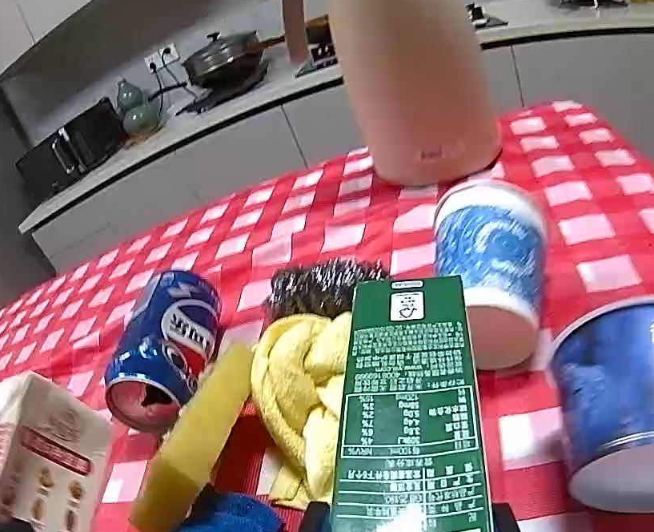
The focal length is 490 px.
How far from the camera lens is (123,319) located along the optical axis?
0.445 m

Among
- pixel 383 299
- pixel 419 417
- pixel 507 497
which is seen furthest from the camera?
pixel 507 497

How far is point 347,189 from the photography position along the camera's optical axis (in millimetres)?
512

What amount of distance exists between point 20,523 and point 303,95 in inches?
64.77

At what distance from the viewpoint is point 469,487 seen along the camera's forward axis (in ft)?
0.315

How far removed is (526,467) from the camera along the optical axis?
18.9 centimetres

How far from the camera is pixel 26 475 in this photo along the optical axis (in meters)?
0.153

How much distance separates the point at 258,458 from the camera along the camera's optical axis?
255mm

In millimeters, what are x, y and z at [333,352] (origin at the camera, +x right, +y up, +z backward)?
(3, -42, -236)

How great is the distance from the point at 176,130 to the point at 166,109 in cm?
49.5

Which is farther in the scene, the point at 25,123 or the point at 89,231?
the point at 25,123

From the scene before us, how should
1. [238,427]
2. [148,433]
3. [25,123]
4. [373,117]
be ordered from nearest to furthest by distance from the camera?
[238,427] → [148,433] → [373,117] → [25,123]

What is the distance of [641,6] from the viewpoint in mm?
1499

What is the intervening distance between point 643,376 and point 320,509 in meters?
0.108

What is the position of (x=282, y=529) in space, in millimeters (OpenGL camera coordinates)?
(-24, -122, -208)

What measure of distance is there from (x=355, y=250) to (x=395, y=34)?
0.610 ft

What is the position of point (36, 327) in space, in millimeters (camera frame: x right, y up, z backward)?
(-410, -58, -602)

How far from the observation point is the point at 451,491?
0.096 metres

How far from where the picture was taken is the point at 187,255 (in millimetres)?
537

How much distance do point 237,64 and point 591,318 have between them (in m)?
1.929

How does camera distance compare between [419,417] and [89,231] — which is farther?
[89,231]

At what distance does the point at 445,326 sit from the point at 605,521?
11.2 centimetres

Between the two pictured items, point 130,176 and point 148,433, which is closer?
point 148,433
